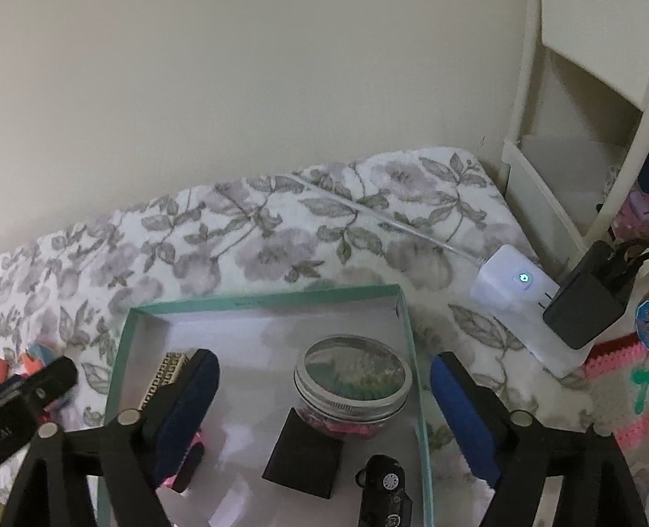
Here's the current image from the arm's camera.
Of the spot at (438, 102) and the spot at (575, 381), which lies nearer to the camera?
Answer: spot at (575, 381)
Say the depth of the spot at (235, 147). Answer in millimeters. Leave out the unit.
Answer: 360
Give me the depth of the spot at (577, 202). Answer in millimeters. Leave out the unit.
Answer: 424
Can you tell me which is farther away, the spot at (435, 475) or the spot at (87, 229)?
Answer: spot at (87, 229)
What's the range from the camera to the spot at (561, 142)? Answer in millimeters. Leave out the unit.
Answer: 376
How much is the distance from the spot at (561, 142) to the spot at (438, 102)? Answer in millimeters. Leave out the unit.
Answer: 248
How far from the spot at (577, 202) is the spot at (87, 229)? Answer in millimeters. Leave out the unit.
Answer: 811
